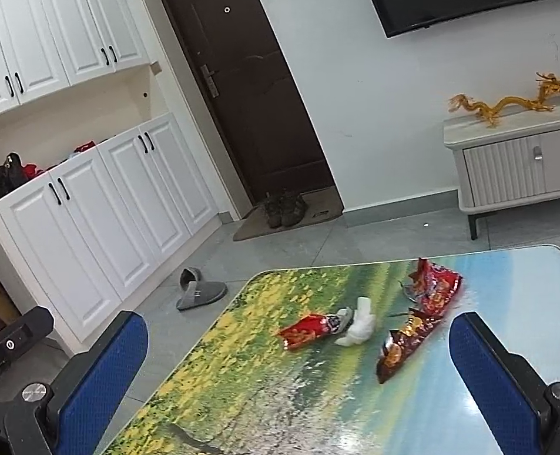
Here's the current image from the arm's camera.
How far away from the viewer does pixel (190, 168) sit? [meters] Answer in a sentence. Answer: The camera is 2.54 m from pixel (190, 168).
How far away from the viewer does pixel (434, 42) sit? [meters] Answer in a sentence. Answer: The camera is 1.22 m from pixel (434, 42).
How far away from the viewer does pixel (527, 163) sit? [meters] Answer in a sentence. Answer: The camera is 1.03 m from pixel (527, 163).
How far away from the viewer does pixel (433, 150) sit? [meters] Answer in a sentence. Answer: The camera is 1.46 m from pixel (433, 150).
